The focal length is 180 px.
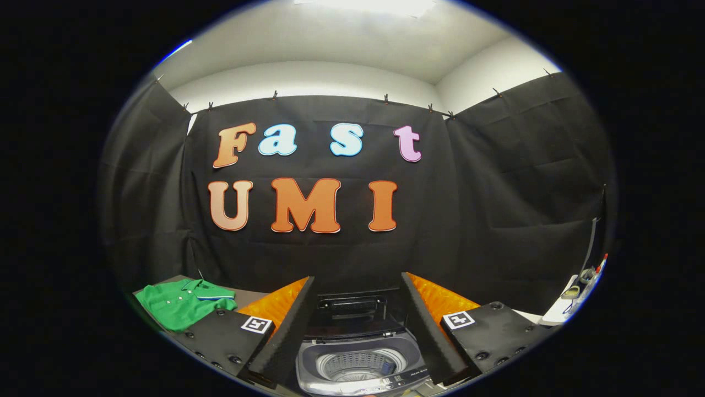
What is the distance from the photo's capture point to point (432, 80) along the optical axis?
67.78 inches

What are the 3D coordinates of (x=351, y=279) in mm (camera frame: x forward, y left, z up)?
(959, 33, -480)

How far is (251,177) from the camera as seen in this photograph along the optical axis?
915mm

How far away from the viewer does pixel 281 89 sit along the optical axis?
1.070 meters

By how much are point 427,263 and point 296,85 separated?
1868mm

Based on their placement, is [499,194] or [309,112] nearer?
[499,194]

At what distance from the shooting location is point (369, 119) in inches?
42.97

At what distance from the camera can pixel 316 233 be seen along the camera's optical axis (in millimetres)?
946

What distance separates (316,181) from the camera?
0.971 m

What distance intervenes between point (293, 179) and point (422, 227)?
83.0cm

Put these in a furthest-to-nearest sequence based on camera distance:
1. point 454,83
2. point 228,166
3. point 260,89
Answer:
point 454,83 → point 260,89 → point 228,166

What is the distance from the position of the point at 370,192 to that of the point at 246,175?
0.747 m

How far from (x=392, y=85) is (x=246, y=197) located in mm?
1914

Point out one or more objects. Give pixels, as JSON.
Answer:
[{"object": "small toy washing machine", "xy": [358, 364]}, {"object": "green polo shirt", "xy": [182, 303]}]

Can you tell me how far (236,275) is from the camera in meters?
0.896

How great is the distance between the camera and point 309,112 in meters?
1.021

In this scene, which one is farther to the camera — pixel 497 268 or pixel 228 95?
pixel 228 95

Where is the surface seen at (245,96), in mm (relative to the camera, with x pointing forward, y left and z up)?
(976, 903, 1020)
